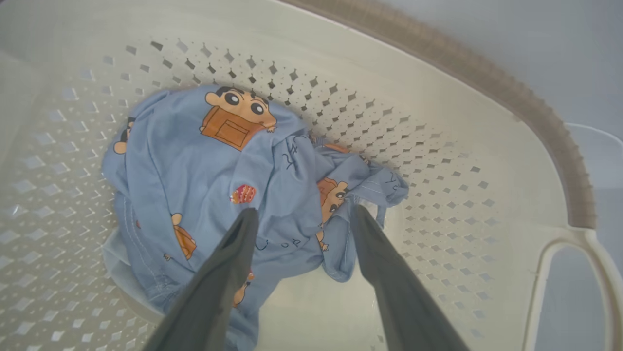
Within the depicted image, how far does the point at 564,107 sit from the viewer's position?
4.62 inches

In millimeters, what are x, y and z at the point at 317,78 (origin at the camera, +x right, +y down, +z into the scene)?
(4, -50, 131)

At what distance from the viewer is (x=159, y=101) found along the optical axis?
6.03 inches

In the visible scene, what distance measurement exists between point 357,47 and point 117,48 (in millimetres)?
121

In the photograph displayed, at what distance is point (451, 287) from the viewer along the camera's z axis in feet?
0.549

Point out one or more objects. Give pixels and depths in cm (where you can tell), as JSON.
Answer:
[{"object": "pale loop handle", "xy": [579, 243]}, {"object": "basket", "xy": [437, 141], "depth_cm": 15.1}, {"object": "clothes", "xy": [194, 166], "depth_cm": 16.1}]

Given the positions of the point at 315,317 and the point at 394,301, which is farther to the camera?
the point at 315,317

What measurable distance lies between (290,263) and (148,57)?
6.62 inches

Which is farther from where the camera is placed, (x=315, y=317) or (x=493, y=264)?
(x=315, y=317)

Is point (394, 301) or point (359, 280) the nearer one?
point (394, 301)

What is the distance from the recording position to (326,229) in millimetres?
198

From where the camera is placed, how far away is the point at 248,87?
15.0 centimetres

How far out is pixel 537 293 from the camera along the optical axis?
0.120m

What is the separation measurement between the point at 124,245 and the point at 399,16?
0.234 meters

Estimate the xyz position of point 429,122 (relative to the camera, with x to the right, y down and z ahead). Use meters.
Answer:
(0.070, -0.027, 0.139)

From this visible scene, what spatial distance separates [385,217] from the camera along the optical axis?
224 millimetres

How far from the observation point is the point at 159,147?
0.154m

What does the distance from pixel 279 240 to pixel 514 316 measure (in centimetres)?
15.4
